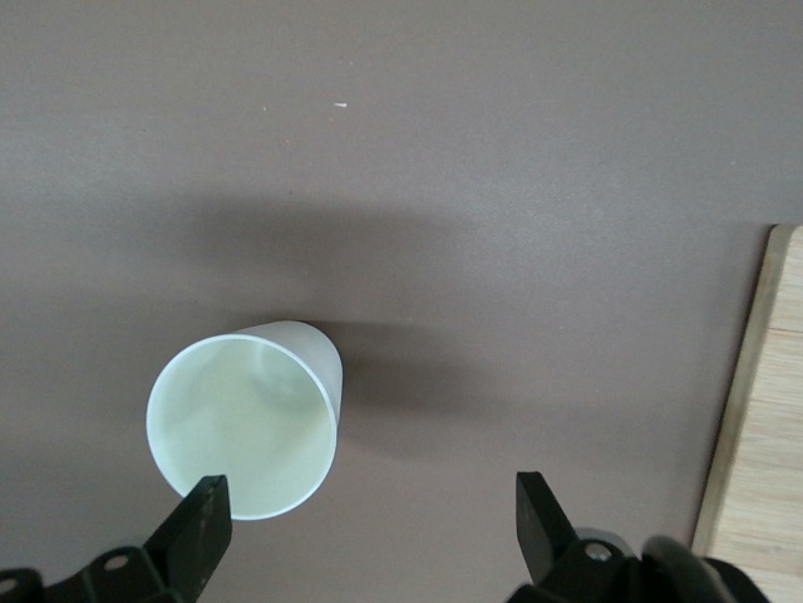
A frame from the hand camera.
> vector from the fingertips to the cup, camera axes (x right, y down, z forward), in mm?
[-69, -23, 100]
